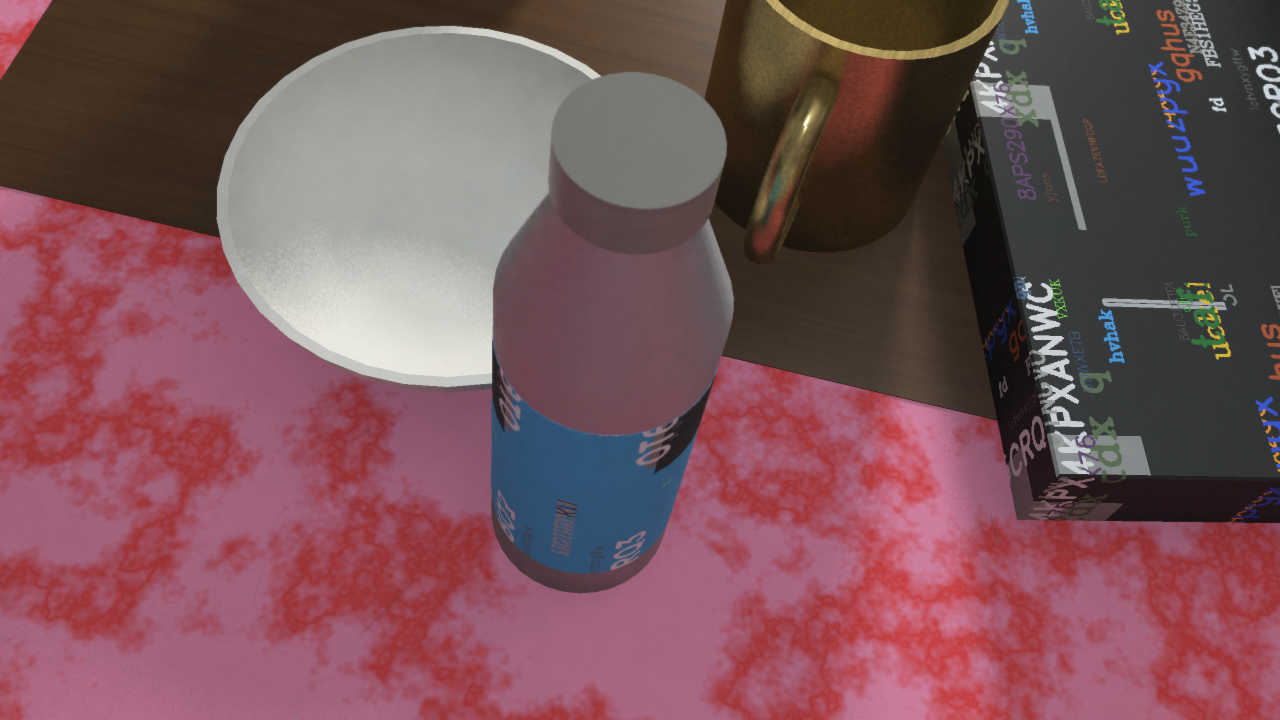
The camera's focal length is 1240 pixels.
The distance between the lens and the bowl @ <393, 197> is 39cm.
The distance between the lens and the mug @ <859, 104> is 34cm.
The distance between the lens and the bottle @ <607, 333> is 23cm.
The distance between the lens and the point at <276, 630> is 32cm.
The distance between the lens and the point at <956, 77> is 34cm.
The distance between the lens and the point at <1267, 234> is 38cm.
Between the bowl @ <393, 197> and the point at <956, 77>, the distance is 17cm.
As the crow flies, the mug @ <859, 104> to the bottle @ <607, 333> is 14cm.
